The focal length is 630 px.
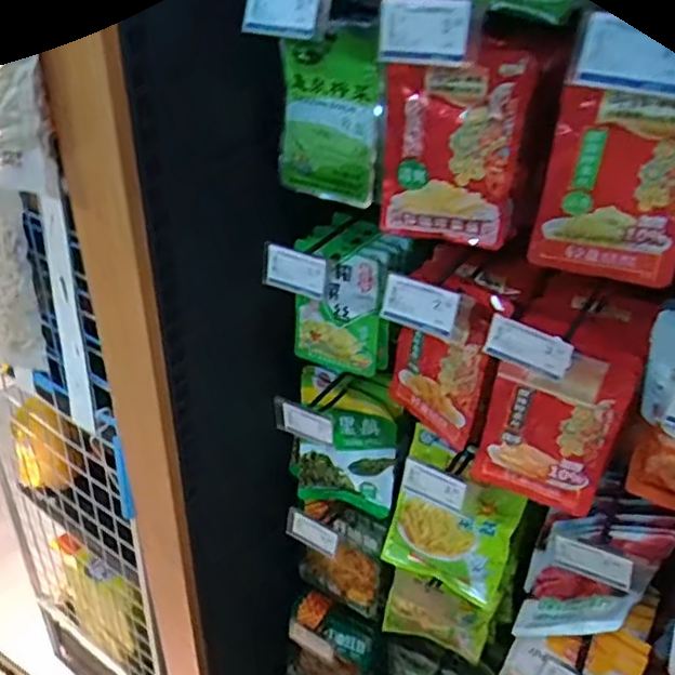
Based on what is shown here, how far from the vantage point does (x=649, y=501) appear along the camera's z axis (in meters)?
0.640

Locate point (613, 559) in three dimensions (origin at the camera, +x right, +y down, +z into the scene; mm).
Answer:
(250, 201, 573)

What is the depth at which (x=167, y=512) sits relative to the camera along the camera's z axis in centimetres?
77.6

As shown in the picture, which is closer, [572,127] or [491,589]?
[572,127]

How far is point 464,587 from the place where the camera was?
30.42 inches

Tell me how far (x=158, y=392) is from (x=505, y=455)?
1.190 ft

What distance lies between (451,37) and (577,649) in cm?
69.6

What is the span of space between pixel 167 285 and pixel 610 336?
16.90 inches

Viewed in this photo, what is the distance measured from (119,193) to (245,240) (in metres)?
0.355

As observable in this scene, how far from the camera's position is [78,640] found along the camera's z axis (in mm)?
1385

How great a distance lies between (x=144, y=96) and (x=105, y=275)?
0.177 meters

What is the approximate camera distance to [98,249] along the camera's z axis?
591 mm

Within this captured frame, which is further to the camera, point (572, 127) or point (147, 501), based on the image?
point (147, 501)

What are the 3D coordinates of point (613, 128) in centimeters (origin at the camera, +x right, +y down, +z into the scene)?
(20.6, -15.6, 47.2)

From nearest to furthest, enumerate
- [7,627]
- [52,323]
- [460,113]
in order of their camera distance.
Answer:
1. [460,113]
2. [52,323]
3. [7,627]

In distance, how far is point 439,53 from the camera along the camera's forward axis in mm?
448

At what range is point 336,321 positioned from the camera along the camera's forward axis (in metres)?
0.739

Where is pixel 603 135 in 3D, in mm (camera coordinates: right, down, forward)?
(202, -153, 481)

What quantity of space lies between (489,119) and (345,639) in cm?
86.6

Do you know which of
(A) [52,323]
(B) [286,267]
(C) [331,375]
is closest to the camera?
(B) [286,267]

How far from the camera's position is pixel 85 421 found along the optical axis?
2.654 feet

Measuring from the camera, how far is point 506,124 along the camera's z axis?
524 millimetres

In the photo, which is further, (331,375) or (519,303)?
(331,375)
